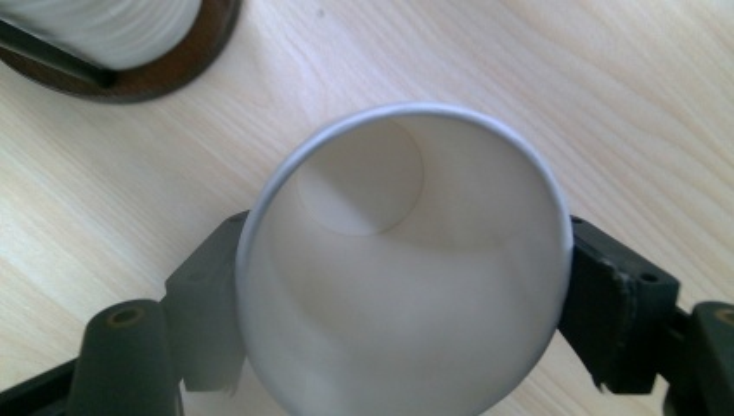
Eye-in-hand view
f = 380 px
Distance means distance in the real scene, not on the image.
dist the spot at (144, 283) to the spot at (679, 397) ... 18.0 cm
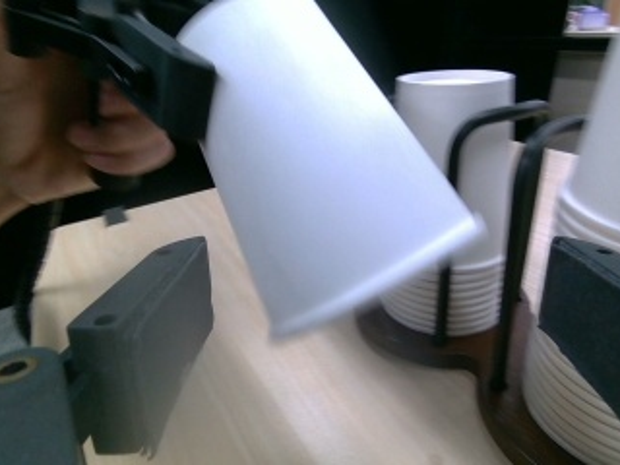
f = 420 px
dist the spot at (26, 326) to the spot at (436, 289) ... 27.5 cm
